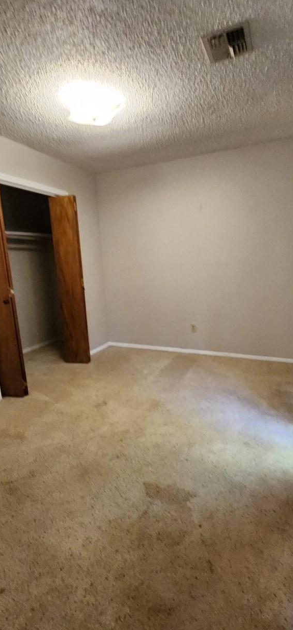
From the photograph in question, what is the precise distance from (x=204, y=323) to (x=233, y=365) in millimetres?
697

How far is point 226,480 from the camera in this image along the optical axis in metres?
1.73

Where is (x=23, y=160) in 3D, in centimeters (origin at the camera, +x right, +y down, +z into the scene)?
(-125, -156, 319)

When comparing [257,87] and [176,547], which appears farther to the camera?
[257,87]

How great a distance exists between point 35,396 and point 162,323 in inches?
76.4

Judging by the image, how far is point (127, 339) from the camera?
15.0ft

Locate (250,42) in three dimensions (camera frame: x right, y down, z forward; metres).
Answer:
(0.59, -1.53, 1.77)

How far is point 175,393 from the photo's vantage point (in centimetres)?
292

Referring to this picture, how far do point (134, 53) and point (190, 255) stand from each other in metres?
2.32

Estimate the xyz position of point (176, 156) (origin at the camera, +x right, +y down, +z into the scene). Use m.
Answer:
(0.36, -1.89, 3.71)

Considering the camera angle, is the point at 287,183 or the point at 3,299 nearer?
the point at 3,299

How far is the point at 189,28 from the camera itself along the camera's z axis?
165 cm

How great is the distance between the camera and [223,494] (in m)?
1.62

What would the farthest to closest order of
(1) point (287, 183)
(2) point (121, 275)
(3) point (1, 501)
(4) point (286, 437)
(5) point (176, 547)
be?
1. (2) point (121, 275)
2. (1) point (287, 183)
3. (4) point (286, 437)
4. (3) point (1, 501)
5. (5) point (176, 547)

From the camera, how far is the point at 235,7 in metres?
1.51

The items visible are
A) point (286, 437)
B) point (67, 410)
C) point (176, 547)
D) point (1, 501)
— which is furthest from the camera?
point (67, 410)

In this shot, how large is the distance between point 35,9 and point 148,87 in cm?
90

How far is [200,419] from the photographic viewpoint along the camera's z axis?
2.43 metres

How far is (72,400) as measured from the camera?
9.48ft

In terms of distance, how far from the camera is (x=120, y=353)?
4228 millimetres

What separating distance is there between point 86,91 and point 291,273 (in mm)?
2661

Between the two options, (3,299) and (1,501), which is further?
(3,299)

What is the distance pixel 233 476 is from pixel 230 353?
225 cm
